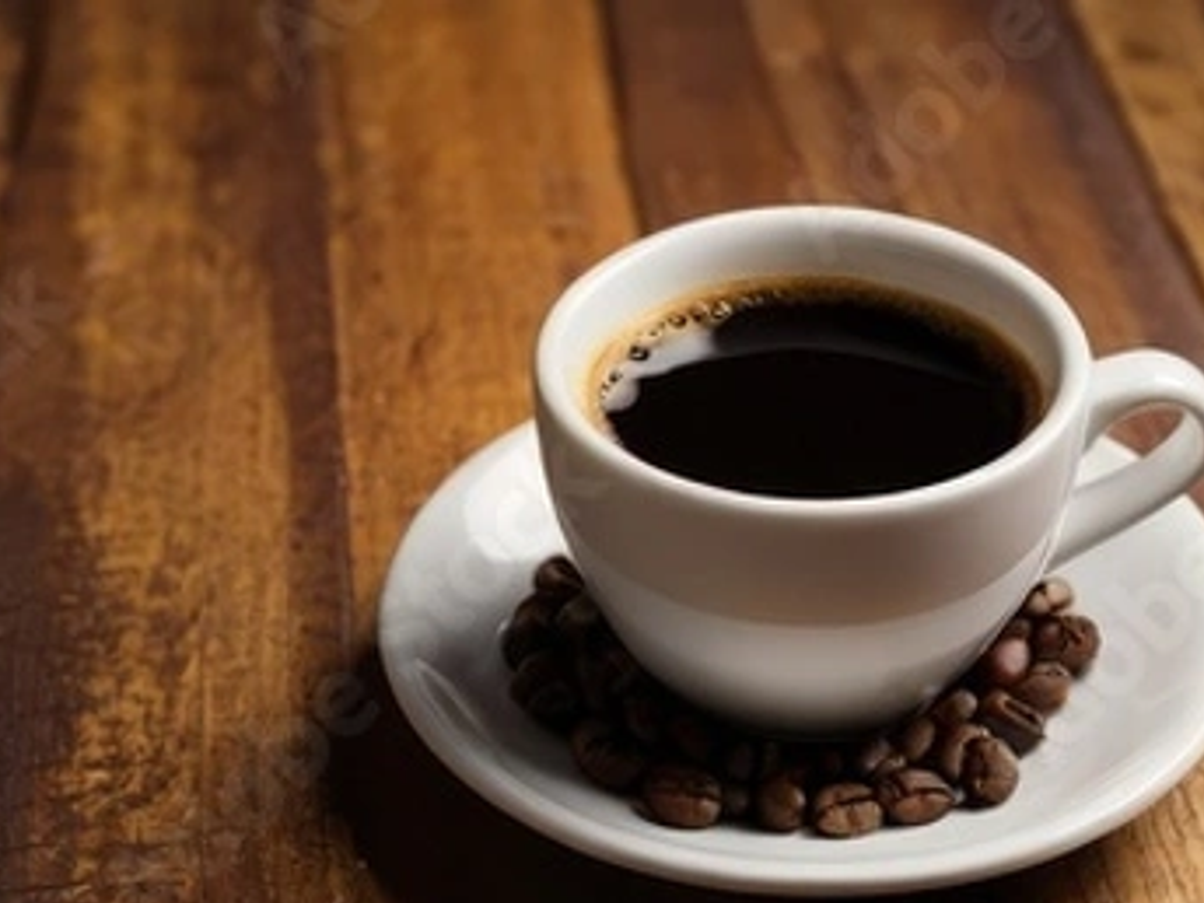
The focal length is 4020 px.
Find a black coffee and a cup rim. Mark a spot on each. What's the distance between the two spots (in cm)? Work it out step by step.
Black coffee: pixel (820, 390), depth ≈ 67.4 cm
Cup rim: pixel (817, 225), depth ≈ 69.2 cm
Offset in the image plane ≈ 2.9 cm
Depth offset = 69.2 - 67.4 = 1.8 cm
Distance = √(offset in the image plane² + depth offset²) = √(2.9² + 1.8²) = 3.4 cm
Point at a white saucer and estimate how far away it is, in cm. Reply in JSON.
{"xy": [1037, 824], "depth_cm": 63.6}
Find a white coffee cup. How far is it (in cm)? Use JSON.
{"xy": [845, 558], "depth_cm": 62.9}
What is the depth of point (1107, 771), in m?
0.648
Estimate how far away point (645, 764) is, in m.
0.657
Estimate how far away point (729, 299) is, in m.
0.695
